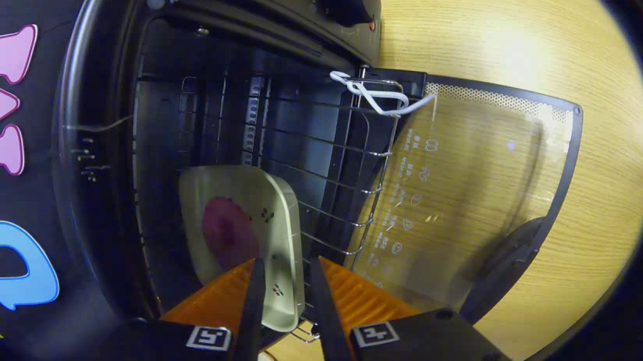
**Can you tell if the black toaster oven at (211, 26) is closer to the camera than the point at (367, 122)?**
yes

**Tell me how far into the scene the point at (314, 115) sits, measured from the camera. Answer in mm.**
approximately 205mm

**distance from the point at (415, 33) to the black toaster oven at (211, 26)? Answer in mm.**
approximately 176mm

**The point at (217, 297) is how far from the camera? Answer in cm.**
approximately 9.4cm

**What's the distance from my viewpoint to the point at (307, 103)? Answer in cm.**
approximately 20.1cm

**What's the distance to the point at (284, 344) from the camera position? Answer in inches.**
approximately 12.4in

